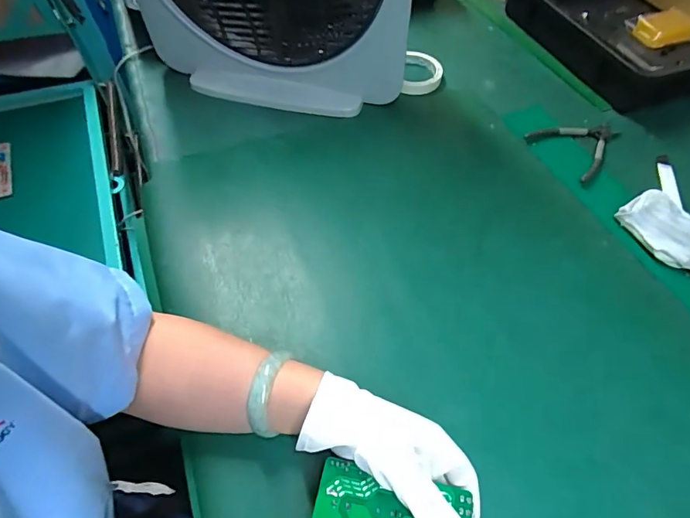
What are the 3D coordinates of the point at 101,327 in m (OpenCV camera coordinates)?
(-0.172, 0.049, 0.319)

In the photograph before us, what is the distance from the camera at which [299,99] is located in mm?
625

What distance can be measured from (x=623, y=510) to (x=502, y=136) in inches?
18.26

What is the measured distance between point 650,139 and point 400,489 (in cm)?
63.3

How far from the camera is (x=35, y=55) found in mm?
775

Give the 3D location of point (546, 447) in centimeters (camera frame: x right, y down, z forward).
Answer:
(18.6, 17.3, 38.2)

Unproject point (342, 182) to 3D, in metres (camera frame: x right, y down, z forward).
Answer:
(-0.001, -0.097, 0.548)

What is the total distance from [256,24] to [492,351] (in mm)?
498

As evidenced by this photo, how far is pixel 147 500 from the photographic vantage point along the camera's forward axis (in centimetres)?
47.3

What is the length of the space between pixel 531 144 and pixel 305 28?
0.349 m

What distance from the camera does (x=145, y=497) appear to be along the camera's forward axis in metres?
0.475

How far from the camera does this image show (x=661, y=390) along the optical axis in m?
0.403

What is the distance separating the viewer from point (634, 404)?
0.399 m

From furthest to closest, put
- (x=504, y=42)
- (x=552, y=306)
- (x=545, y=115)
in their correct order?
(x=504, y=42) → (x=545, y=115) → (x=552, y=306)

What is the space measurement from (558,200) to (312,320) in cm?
34.9

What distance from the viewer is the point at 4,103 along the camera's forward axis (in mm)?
805

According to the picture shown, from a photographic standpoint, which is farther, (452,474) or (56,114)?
(56,114)

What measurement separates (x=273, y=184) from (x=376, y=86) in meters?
0.227

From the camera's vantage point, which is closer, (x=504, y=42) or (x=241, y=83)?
(x=241, y=83)

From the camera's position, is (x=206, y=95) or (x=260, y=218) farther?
(x=206, y=95)

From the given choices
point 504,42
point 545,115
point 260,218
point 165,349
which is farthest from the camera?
point 504,42

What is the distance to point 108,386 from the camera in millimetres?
323

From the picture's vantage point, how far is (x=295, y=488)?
35.2 centimetres
